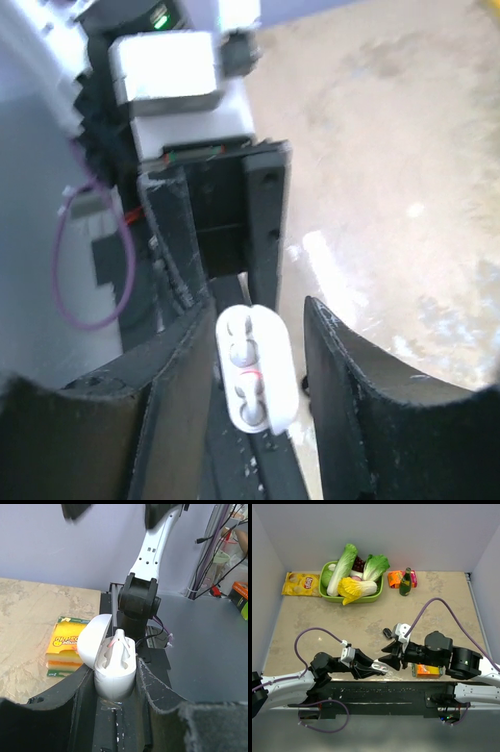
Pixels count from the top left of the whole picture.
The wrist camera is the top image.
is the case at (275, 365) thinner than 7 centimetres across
Yep.
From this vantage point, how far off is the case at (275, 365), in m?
It's about 0.202 metres away.
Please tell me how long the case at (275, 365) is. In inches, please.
Estimated 2.5 inches.
